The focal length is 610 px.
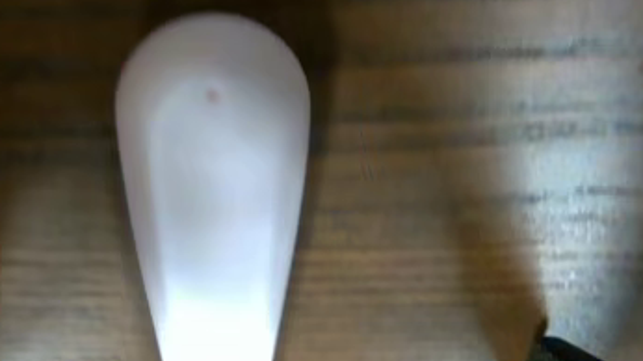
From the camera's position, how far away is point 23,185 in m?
0.075

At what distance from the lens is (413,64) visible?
7.3cm

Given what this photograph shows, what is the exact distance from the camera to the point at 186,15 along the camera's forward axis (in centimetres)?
6.6

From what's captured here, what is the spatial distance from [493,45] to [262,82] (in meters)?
0.028

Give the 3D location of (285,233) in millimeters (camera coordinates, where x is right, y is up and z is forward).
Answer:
(-5, -7, 78)

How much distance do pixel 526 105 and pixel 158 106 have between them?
0.045 meters

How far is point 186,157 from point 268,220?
1.4 cm

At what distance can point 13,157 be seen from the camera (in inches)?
2.87

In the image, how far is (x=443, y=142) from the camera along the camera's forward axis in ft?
0.261

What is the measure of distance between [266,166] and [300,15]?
0.018m

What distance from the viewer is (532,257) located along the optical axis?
0.300ft

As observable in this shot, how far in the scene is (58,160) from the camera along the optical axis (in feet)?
0.243

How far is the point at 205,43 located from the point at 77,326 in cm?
5.2

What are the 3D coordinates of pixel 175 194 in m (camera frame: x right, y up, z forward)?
(-0.017, -0.002, 0.070)

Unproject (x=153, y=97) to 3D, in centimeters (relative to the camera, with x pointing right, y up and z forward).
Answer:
(-1.8, 0.9, 6.3)

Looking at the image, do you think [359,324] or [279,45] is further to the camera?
[359,324]

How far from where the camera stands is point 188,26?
63 millimetres

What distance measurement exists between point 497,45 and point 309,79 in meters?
0.022

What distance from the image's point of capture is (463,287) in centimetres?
9.3

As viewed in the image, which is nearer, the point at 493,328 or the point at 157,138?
the point at 157,138

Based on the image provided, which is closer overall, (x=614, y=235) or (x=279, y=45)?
(x=279, y=45)
